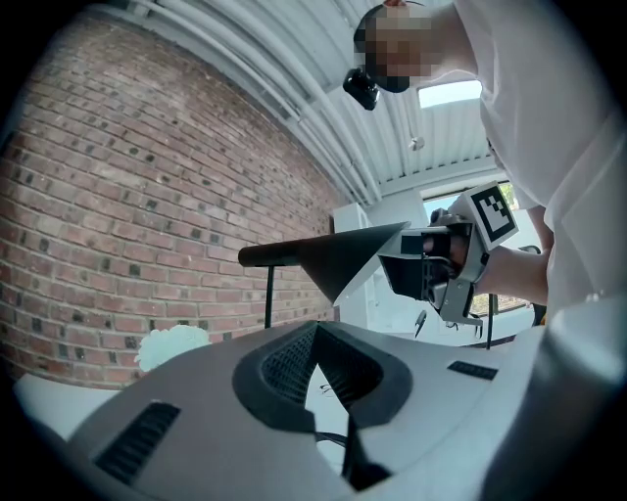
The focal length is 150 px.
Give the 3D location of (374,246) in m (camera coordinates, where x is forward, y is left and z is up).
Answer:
(0.157, -0.065, 0.003)

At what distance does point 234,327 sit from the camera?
55.3 cm

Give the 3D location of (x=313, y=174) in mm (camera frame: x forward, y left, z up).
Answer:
(1441, 15, 774)

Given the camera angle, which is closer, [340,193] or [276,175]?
[276,175]

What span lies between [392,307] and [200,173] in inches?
96.25

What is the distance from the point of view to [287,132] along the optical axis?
116.8 cm

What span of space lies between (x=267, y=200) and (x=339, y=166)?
1280 mm

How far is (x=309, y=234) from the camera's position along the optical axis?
3.826 feet

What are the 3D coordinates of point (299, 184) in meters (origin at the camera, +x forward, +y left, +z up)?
(1.180, 0.135, 0.543)

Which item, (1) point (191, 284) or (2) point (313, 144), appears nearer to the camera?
(1) point (191, 284)

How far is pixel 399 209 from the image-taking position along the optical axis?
7.336 ft

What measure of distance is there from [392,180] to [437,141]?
0.992m

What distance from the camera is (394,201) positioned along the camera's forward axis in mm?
2307

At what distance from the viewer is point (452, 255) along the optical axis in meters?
0.128

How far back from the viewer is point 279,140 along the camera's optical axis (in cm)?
104.4

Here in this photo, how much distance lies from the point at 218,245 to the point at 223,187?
287 mm

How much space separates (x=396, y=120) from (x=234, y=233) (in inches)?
83.47

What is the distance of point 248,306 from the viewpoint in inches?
24.93

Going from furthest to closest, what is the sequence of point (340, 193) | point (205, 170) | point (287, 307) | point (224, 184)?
point (340, 193)
point (287, 307)
point (224, 184)
point (205, 170)

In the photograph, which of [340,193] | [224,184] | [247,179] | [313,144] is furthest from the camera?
[340,193]

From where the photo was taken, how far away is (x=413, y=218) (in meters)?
2.080

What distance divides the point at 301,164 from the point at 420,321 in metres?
1.956

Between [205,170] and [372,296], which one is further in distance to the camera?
[372,296]
